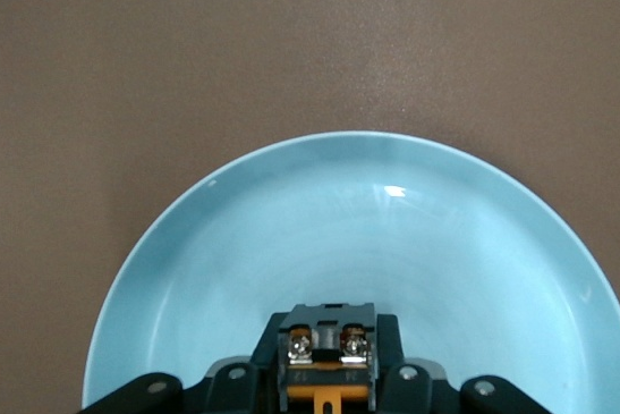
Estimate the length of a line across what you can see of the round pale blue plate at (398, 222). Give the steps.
Physical span ≈ 16.5 cm
Edge pixels: (127, 258), (619, 305)
Apparent span = √((619 − 127)² + (305 − 258)²) = 494 px
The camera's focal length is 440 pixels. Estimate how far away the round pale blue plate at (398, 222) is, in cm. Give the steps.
Depth = focal length × physical span / apparent span = 440 × 16.5 / 494 = 14.7 cm
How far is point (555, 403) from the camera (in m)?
0.155
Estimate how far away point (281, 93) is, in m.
0.170
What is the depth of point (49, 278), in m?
0.170
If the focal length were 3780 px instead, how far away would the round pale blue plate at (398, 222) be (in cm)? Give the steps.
Depth = focal length × physical span / apparent span = 3780 × 16.5 / 494 = 126.3 cm
